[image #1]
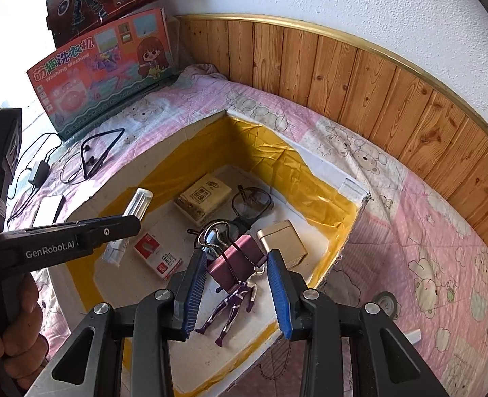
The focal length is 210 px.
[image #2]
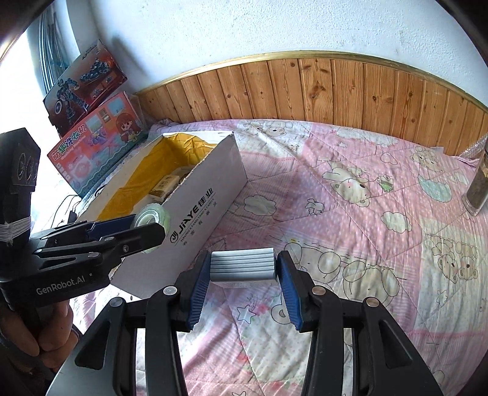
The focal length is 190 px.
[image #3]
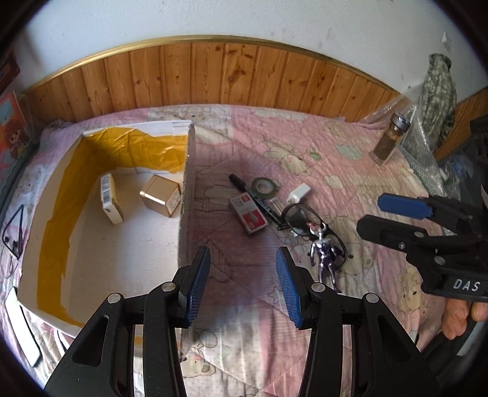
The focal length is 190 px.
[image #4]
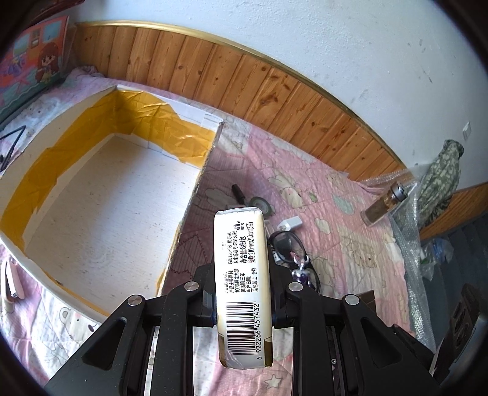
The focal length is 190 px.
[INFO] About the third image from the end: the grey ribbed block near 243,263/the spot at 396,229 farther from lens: the spot at 396,229
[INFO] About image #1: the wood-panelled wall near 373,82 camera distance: 336 mm
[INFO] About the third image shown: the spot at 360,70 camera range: 443 mm
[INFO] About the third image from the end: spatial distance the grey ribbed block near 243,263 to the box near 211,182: 196 mm
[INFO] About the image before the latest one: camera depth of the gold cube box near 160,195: 268 mm
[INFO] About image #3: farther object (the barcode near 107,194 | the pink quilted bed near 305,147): the pink quilted bed
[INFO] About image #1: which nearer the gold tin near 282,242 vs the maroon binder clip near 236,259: the maroon binder clip
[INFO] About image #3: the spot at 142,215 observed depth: 292 mm
